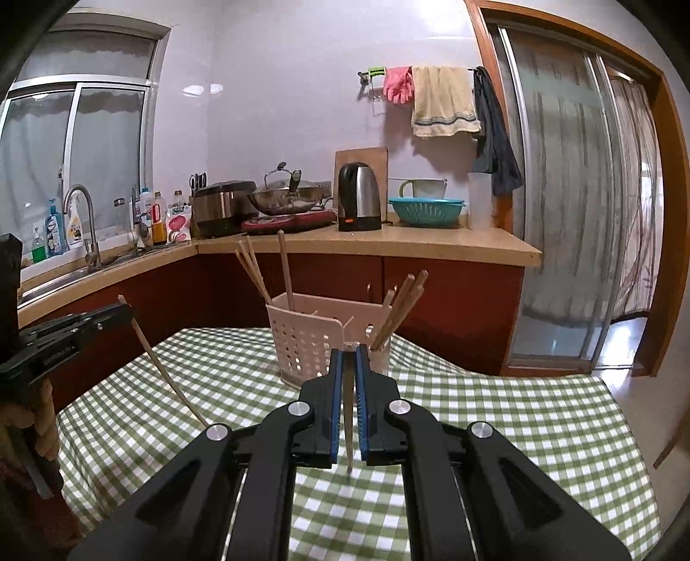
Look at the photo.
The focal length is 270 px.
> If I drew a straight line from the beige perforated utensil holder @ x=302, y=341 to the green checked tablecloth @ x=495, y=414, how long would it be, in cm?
The distance is about 31.1 centimetres.
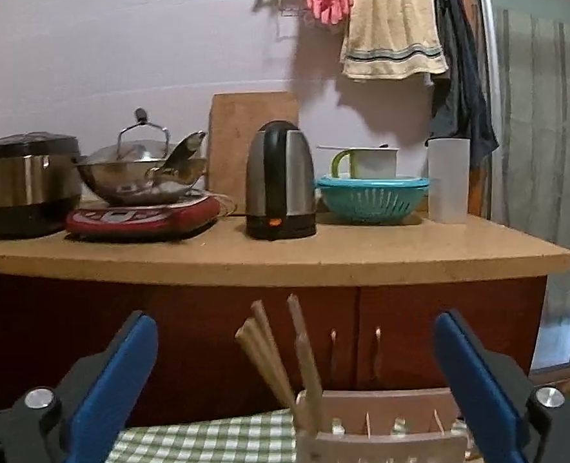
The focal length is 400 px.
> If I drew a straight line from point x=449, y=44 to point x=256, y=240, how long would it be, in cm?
The distance is about 79.2 centimetres.
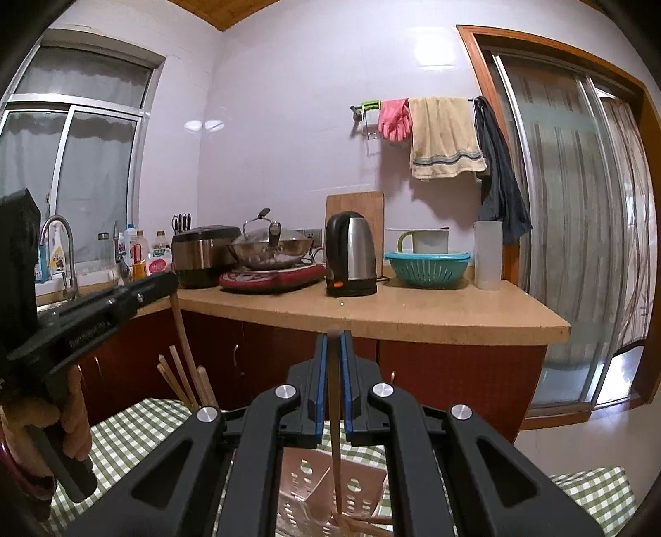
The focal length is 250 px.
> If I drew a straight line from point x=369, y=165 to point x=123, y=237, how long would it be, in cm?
The distance is about 128.6 centimetres.
